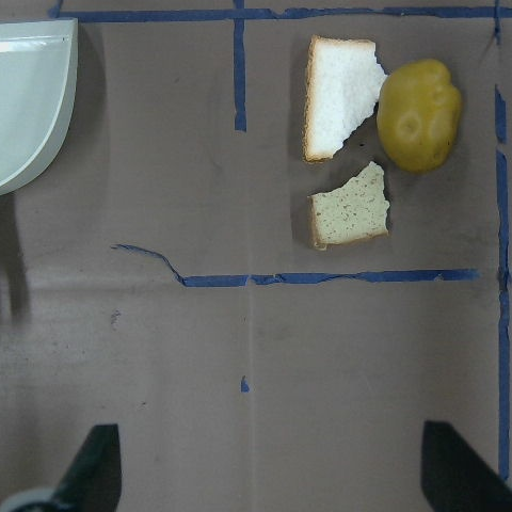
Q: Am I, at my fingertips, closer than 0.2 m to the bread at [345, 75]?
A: No.
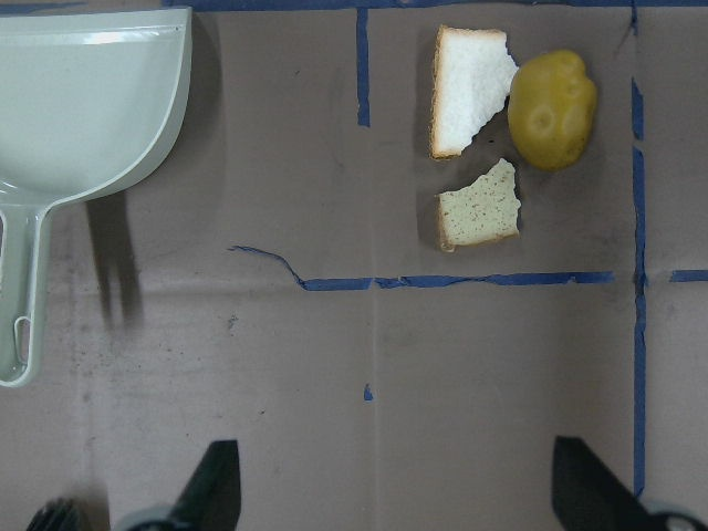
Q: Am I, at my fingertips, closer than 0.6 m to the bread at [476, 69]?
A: Yes.
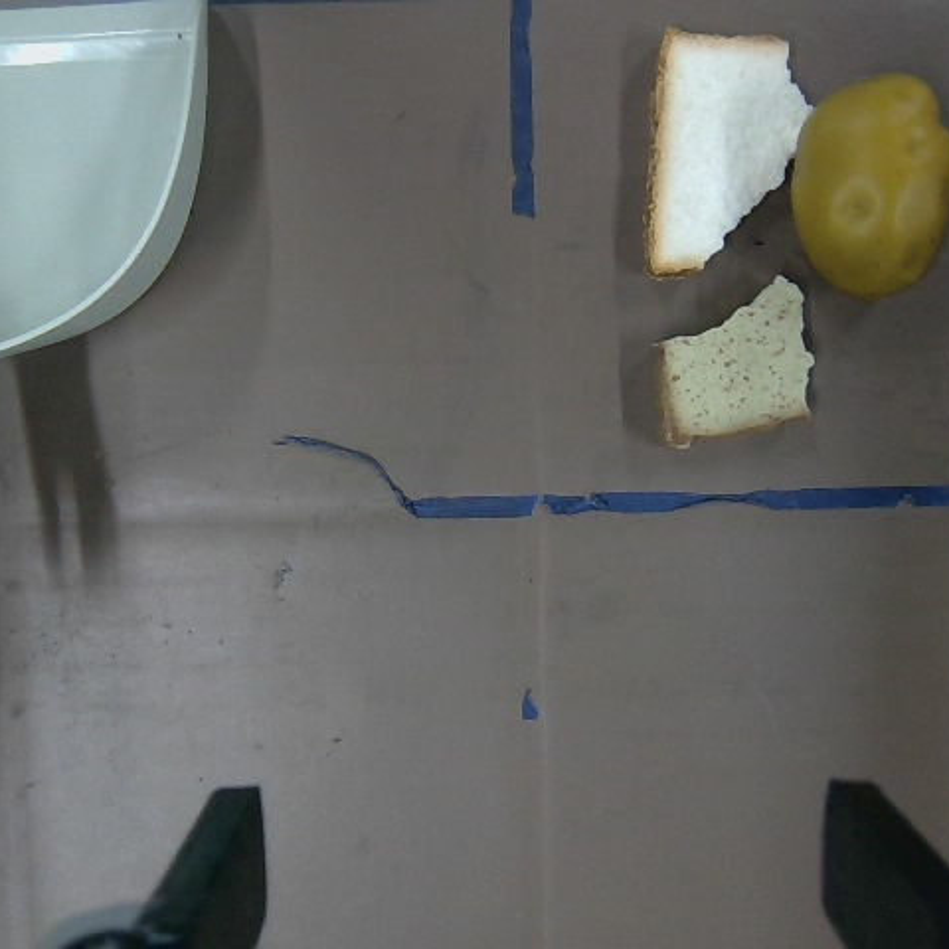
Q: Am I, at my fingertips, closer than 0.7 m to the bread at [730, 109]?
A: Yes.
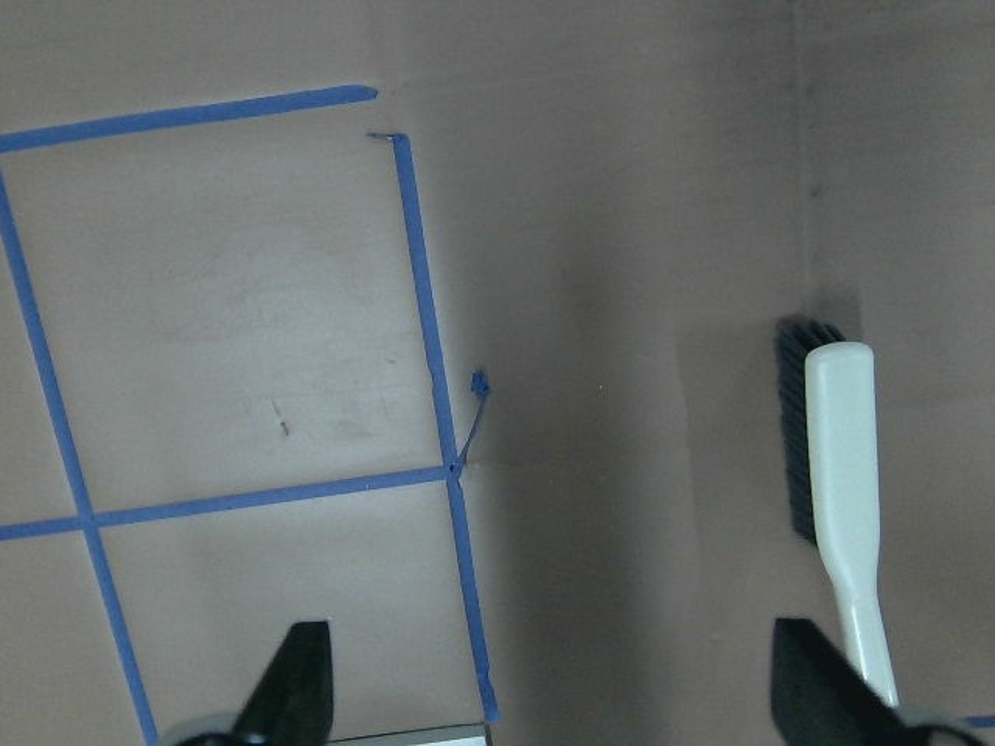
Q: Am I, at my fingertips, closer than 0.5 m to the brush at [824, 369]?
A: Yes.
